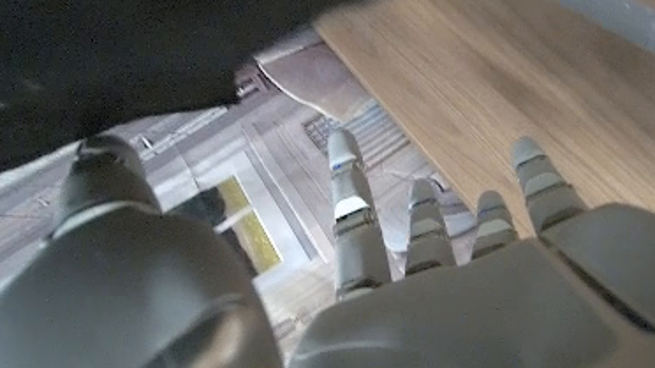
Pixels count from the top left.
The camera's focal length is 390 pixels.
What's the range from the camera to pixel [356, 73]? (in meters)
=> approximately 0.597 meters
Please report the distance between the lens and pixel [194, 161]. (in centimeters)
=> approximately 61.6 centimeters
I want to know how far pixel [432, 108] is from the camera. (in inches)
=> approximately 16.6 inches
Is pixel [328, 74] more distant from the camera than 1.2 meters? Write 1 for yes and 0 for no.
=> 0
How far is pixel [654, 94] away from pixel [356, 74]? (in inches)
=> approximately 17.5 inches
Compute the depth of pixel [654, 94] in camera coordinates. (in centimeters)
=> approximately 19.1 centimeters
